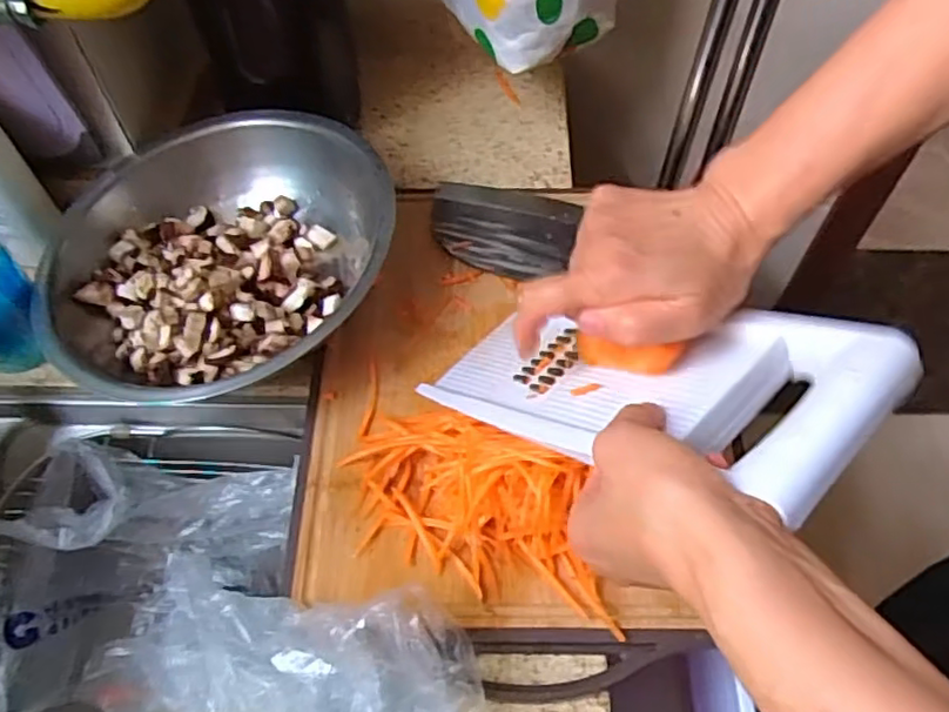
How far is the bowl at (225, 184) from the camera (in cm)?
54.0
